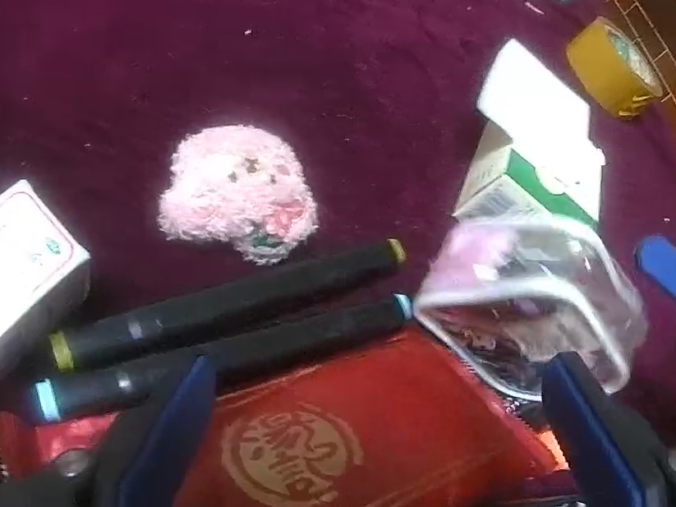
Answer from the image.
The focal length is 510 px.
Q1. If a depth map placed the red packet at (333, 490) at the distance where the pink plush really is, would the mapped distance for the red packet at (333, 490) be too low or too high?
A1. too high

Q2. If the camera had to dodge the small white box at (4, 276), which way should it dodge, left or right?
A2. right

